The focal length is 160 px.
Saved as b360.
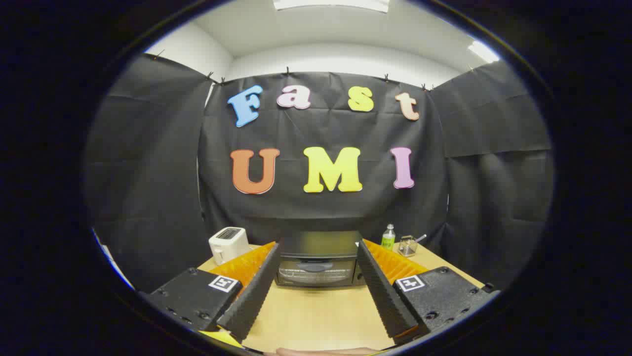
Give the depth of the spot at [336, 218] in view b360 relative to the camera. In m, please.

0.920 metres

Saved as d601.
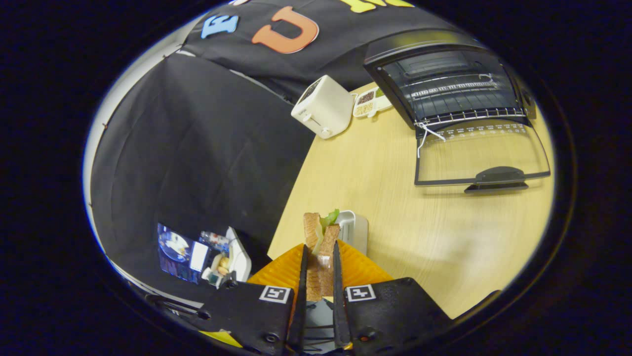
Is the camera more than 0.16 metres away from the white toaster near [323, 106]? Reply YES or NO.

YES

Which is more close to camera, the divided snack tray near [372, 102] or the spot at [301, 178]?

The divided snack tray near [372, 102]

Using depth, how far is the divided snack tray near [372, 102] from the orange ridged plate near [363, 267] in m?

0.487 metres

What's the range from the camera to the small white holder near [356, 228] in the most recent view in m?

0.247 metres

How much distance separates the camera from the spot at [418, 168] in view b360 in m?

0.985 metres

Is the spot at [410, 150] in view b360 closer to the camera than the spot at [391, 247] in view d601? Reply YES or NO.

NO

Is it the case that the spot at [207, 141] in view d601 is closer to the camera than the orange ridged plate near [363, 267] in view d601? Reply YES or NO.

NO

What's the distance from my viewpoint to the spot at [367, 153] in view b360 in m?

1.006 metres

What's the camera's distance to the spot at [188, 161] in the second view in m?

0.681 metres

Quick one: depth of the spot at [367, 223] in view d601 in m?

0.274 metres

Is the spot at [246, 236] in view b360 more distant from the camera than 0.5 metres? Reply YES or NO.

YES

